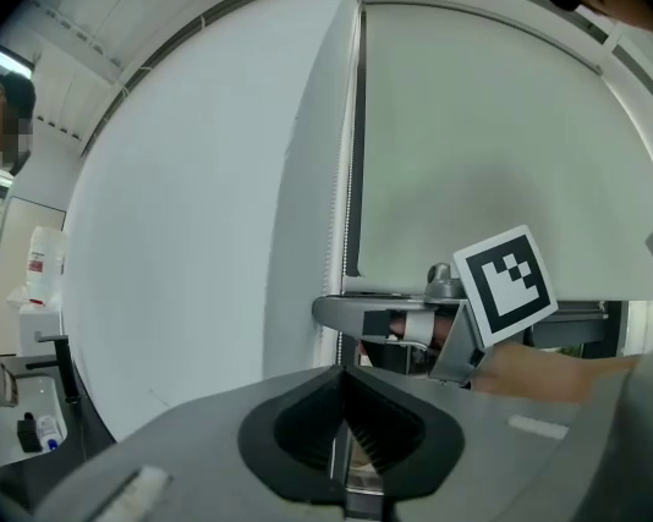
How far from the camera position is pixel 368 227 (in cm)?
27.6

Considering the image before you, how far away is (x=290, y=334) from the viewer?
0.13 meters

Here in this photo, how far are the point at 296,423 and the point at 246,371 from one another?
55mm

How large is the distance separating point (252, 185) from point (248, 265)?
0.05 m

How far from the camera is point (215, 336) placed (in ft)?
0.38

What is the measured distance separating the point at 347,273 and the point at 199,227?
0.20 metres

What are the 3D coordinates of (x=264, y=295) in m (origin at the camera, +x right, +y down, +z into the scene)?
(-0.035, 0.019, 0.101)

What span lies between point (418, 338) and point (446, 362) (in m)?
0.03

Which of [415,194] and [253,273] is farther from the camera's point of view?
[415,194]

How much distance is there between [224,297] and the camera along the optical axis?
0.11 m

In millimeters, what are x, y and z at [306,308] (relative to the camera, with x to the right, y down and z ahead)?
(-18, 42, 161)

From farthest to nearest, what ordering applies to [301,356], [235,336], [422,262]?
1. [422,262]
2. [301,356]
3. [235,336]

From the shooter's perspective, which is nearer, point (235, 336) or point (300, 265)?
point (235, 336)

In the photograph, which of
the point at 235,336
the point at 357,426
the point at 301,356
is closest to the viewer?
the point at 357,426

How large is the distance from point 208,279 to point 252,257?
0.04 meters

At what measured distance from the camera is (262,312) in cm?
10.0

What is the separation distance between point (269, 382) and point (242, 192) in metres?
0.12

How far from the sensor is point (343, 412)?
0.287 feet

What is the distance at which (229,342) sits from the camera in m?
0.10

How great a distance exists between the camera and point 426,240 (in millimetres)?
249

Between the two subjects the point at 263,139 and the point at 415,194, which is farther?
the point at 415,194

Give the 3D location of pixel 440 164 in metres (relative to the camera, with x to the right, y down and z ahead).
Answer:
(0.188, -0.167, 0.262)

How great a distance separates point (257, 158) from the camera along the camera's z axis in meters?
0.12
